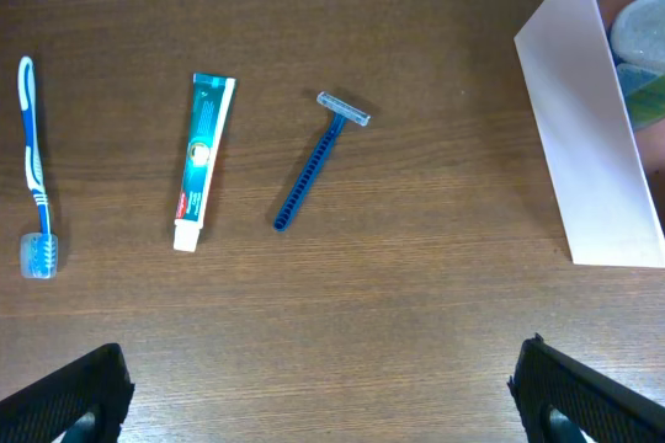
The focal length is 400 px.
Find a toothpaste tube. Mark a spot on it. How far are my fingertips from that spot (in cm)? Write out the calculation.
Where the fingertips would meet: at (320, 363), depth ≈ 9.5 cm
Toothpaste tube: at (213, 87), depth ≈ 32.7 cm
Ahead = object depth - fingertip depth = 32.7 - 9.5 = 23.2 cm
Right of the fingertips ≈ -9.0 cm
Down from the fingertips ≈ -14.4 cm
Straight-line distance = √(ahead² + right² + down²) = √(23.2² + (-9.0)² + (-14.4)²) = 28.8 cm
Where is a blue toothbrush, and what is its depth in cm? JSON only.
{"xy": [37, 241], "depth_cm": 31.7}
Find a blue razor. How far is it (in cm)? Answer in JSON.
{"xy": [346, 112], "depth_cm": 31.6}
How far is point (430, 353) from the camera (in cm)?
30.8
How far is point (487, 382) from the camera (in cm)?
30.4
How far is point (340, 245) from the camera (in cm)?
31.8
